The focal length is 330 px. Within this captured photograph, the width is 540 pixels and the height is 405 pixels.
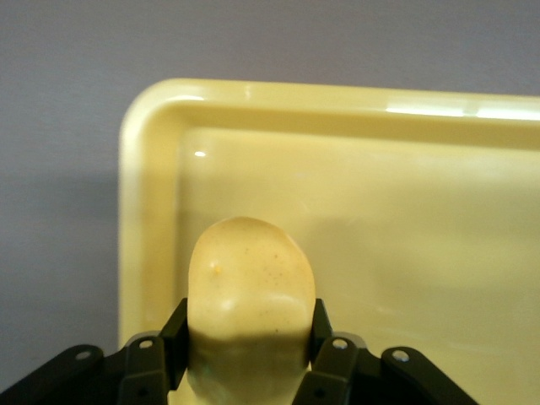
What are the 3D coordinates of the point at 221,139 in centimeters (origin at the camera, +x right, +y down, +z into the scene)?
(-3.3, -4.3, 21.3)

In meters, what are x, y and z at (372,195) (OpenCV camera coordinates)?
(0.064, -0.007, 0.208)

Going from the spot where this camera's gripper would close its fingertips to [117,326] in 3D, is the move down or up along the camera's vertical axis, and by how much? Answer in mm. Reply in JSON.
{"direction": "down", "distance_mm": 27}

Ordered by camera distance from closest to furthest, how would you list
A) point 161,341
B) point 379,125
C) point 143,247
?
point 161,341 < point 379,125 < point 143,247

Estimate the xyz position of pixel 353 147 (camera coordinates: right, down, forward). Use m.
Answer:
(0.051, -0.037, 0.206)

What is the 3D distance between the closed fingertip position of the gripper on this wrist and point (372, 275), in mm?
93

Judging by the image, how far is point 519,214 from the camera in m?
0.199

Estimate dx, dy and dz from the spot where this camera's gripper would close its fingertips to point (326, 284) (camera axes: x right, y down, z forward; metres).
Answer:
(0.046, -0.009, 0.056)

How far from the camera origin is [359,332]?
22.1 cm

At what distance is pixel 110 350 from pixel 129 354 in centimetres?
16.2

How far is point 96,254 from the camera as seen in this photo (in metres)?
0.230

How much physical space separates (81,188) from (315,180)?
0.159 metres

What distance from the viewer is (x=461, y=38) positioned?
7.15 inches

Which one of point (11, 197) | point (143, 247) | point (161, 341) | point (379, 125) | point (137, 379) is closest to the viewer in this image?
point (137, 379)

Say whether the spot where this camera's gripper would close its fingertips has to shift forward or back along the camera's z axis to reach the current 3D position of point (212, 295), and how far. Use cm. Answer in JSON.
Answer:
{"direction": "back", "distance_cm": 5.0}

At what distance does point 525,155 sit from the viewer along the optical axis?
195 millimetres

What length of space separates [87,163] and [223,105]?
4.16 inches

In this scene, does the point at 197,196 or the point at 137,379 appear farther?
the point at 197,196

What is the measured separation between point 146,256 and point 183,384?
0.098m

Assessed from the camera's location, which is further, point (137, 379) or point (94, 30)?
point (94, 30)

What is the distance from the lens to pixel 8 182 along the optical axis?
0.231m

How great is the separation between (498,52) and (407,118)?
6.3cm

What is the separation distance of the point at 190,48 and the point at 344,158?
11.8 centimetres

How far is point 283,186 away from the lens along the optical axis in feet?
0.703

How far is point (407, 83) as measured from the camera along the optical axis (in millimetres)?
190

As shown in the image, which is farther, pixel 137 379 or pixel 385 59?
pixel 385 59

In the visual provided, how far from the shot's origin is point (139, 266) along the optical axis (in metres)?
0.212
